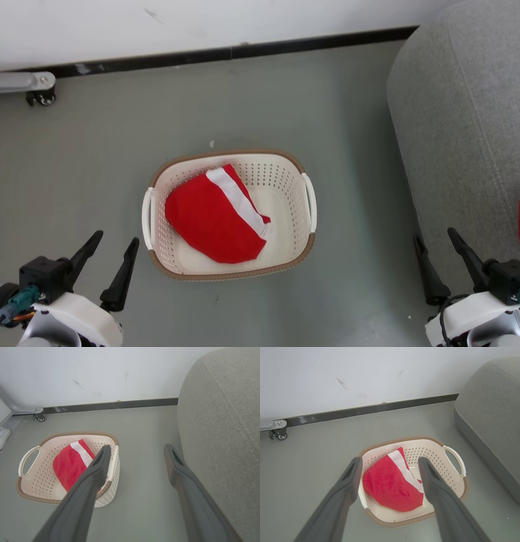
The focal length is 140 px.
farther of the caster at <278, 433> and the cream perforated basket at <457, 480> = the caster
spatial distance the caster at <278, 433> to the cream perforated basket at <457, 480> = 684 mm
depth reading for the point at <415, 419> = 759 mm
the point at <445, 475> camera depth = 462 mm
the point at <379, 393> z distance from camera = 689 mm
Distance (the point at <493, 508>, the point at <468, 428>) = 322 mm
